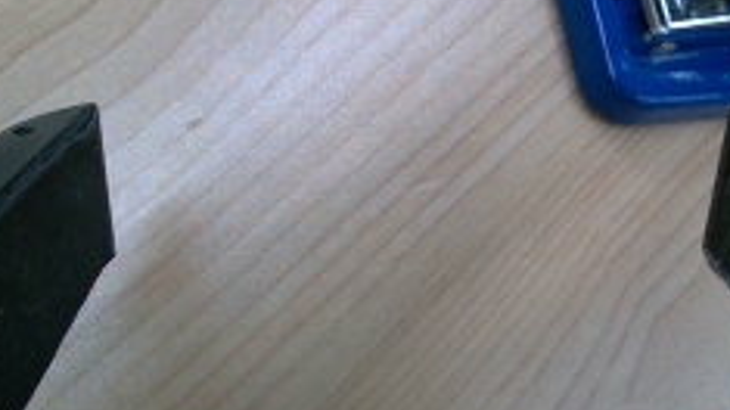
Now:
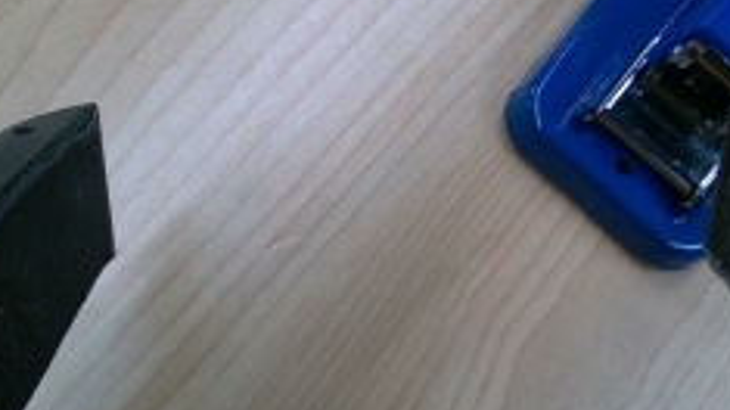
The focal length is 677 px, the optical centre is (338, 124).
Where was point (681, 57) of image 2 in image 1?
moved
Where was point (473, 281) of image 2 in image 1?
[613, 245]
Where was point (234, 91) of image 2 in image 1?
[386, 29]
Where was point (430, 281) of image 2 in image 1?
[569, 240]
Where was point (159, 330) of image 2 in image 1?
[297, 256]
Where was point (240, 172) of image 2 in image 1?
[387, 110]
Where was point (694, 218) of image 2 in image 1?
out of view
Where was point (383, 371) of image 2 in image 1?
[516, 323]
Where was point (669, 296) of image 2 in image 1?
out of view
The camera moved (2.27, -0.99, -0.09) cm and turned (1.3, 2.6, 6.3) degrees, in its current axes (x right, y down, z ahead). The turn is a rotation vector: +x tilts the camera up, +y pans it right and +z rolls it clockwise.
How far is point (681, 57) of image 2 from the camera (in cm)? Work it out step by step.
In image 1: it moved, so can't triangulate
Estimated depth ~ 11.9 cm
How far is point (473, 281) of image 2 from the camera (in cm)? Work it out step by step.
In image 1: (613, 245)
Lens distortion: small
Corrected for the turn = (613, 245) rotated by (-1.3, -2.6, -6.3) degrees = (591, 230)
Parallax in x = 591 - 473 = 118 px
Pixels from centre = 591 - 338 = 253 px
Depth = (focal length * move right - pixels from centre * move ahead) / parallax = (677 * 2.27 - 253 * (-0.09)) / 118 = (1536.79 - (-22.77)) / 118 = 1559.56 / 118 = 13.2 cm
